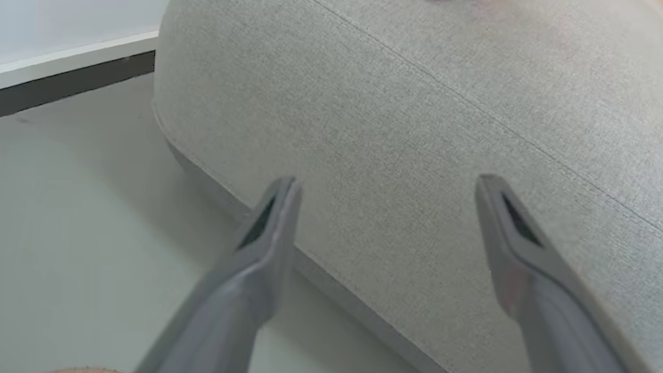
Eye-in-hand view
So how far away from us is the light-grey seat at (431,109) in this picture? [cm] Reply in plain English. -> In this image, the depth of the light-grey seat at (431,109) is roughly 31.7 cm.
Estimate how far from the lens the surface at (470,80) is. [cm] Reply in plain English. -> The distance between the lens and the surface at (470,80) is 31.8 cm.
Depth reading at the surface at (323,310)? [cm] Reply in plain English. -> The camera is separated from the surface at (323,310) by 52.9 cm.
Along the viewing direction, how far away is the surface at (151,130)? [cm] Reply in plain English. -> The estimated depth of the surface at (151,130) from the camera is 63.9 cm.
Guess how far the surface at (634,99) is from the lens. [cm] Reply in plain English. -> The surface at (634,99) is at a depth of 33.7 cm.
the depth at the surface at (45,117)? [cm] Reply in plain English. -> In camera coordinates, the surface at (45,117) has a depth of 60.0 cm.
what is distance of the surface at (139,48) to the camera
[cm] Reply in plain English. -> From where the picture was taken, the surface at (139,48) is about 67.3 cm away.
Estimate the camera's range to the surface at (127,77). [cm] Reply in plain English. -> The surface at (127,77) has a depth from the camera of 69.2 cm.
